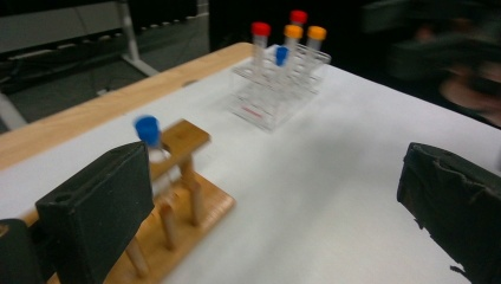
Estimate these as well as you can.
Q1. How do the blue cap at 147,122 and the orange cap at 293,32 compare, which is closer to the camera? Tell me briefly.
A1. The nearer one is the blue cap.

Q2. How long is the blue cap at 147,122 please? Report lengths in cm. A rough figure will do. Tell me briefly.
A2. Looks like 2 centimeters.

